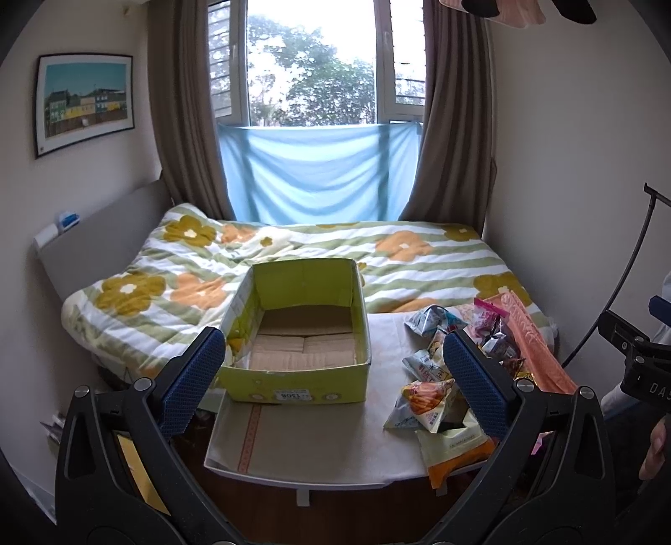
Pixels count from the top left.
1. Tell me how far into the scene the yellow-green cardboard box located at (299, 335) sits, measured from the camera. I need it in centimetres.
Around 55.5cm
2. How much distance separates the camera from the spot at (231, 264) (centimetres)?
Around 118.1cm
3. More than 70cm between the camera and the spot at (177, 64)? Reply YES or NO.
YES
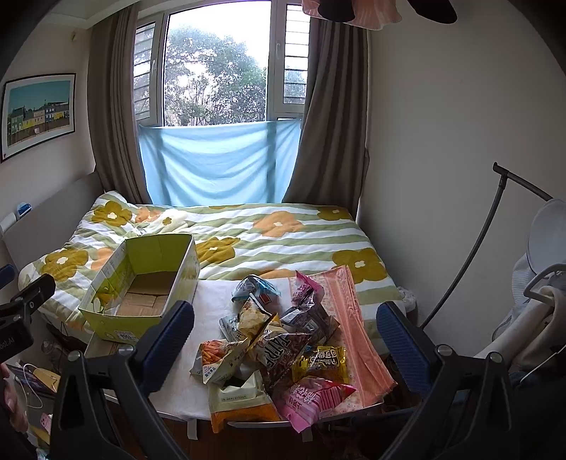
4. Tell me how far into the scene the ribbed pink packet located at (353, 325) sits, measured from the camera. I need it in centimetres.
Around 44.5cm
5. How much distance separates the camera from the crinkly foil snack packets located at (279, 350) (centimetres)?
Around 33.6cm
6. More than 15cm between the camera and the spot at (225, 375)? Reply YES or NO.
YES
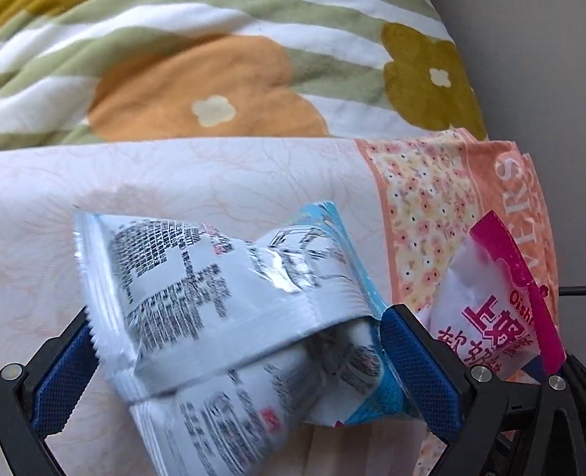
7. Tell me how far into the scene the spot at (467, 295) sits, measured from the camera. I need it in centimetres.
Around 13.8cm
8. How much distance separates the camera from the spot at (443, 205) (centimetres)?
Around 20.4cm
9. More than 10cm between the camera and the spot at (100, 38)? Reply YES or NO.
YES
